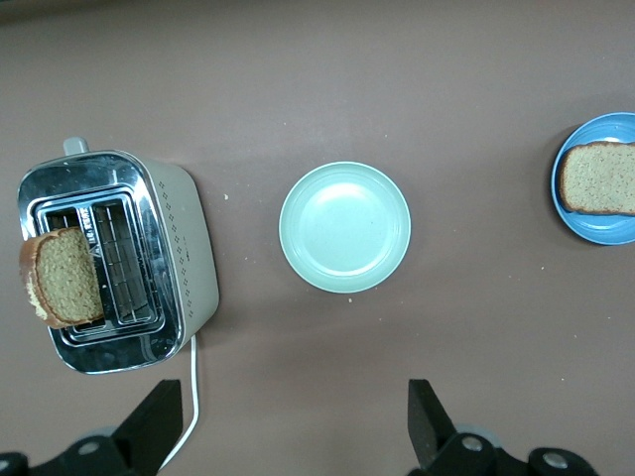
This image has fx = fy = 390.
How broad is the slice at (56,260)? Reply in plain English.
From the image, the width of the slice at (56,260) is estimated at 7.3 cm.
